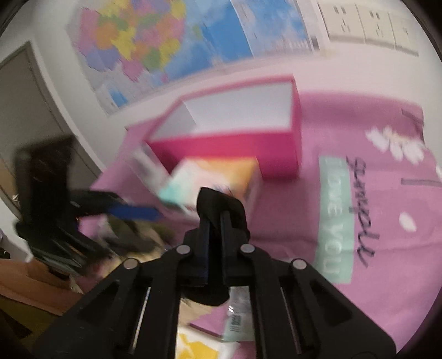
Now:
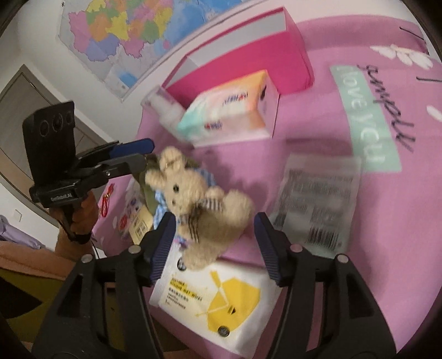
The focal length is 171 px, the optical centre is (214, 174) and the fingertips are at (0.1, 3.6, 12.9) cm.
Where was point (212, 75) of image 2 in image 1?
[202, 147]
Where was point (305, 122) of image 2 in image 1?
[280, 222]
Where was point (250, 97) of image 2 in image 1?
[235, 194]
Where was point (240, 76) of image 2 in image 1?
[230, 157]
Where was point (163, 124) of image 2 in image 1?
[144, 184]
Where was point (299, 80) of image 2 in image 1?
[285, 170]
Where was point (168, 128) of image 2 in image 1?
[148, 188]
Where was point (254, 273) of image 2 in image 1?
[214, 340]
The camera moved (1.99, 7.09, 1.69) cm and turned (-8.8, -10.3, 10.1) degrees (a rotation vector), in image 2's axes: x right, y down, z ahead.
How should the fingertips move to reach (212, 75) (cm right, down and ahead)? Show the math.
In image 1: (202, 147)
Lens distortion: too large to triangulate
Depth by eye ≈ 22.5 cm
Right of the camera ≈ -0.4 cm
Down from the camera ≈ -14.9 cm
From the fingertips = (right, down, depth) − fingertips = (-0.4, -14.9, 22.5) − (0.1, 3.6, 12.9) = (-0.5, -18.5, 9.6) cm
Between the fingers? no
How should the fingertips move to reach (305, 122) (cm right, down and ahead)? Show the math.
In image 1: (280, 222)
Lens distortion: too large to triangulate
Depth by eye ≈ 16.9 cm
Right of the camera ≈ 10.3 cm
Down from the camera ≈ -6.0 cm
From the fingertips = (right, down, depth) − fingertips = (10.3, -6.0, 16.9) − (0.1, 3.6, 12.9) = (10.2, -9.6, 4.0) cm
Between the fingers? no
